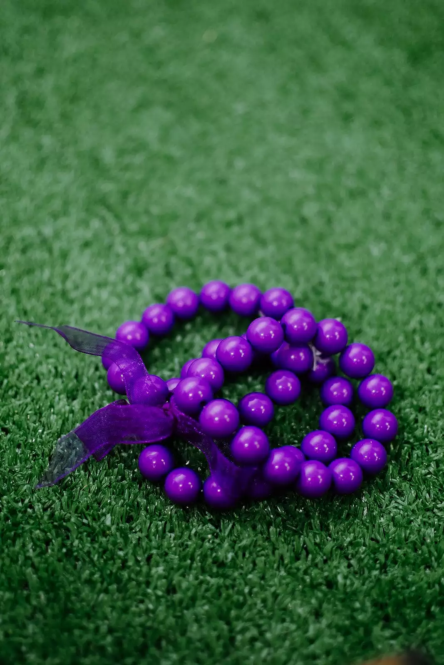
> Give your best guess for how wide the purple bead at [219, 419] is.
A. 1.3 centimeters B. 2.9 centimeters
A. 1.3 centimeters
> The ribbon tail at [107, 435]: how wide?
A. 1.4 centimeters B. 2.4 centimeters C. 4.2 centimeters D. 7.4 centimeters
A. 1.4 centimeters
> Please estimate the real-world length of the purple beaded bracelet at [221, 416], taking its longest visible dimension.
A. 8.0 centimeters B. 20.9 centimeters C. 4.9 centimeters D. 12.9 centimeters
D. 12.9 centimeters
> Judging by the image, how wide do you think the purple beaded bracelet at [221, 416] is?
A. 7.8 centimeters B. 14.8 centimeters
A. 7.8 centimeters
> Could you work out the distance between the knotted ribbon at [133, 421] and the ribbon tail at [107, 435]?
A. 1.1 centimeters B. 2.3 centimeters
A. 1.1 centimeters
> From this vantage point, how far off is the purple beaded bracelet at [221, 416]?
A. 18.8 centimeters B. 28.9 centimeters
B. 28.9 centimeters
